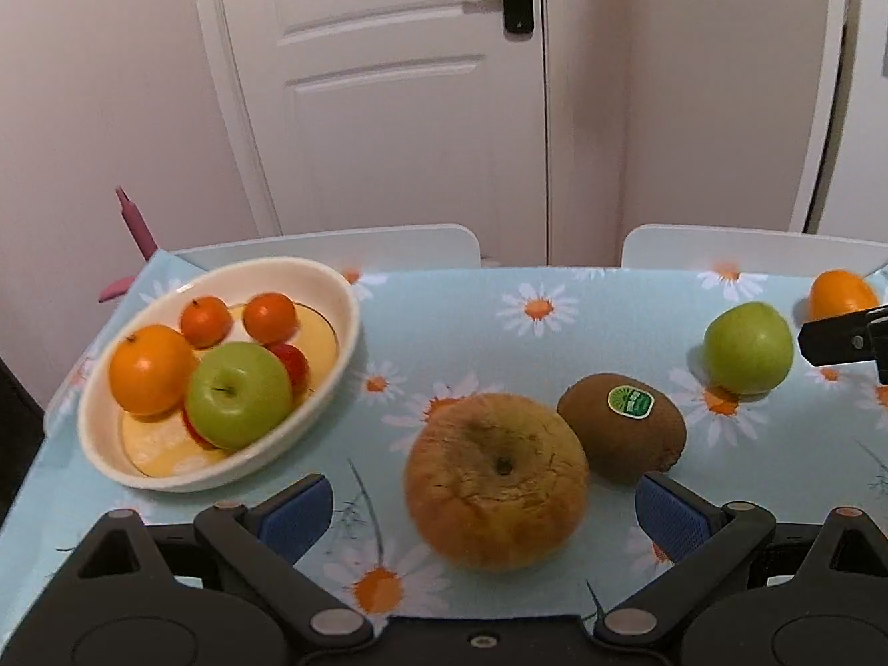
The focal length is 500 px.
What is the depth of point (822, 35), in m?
0.265
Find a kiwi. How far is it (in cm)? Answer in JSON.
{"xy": [623, 428], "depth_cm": 21.1}
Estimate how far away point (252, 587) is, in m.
0.067
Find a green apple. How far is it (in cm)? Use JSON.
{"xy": [238, 395], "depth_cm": 20.9}
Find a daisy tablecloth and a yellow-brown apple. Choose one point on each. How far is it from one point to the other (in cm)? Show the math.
Daisy tablecloth: at (558, 331), depth ≈ 31.1 cm
Yellow-brown apple: at (496, 481), depth ≈ 17.1 cm
Gap in the image plane ≈ 7.5 cm
Depth gap = 31.1 - 17.1 = 14.0 cm
Straight-line distance = sqrt(gap in the image plane^2 + depth gap^2) = sqrt(7.5^2 + 14.0^2) = 15.9 cm
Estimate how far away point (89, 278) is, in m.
0.686
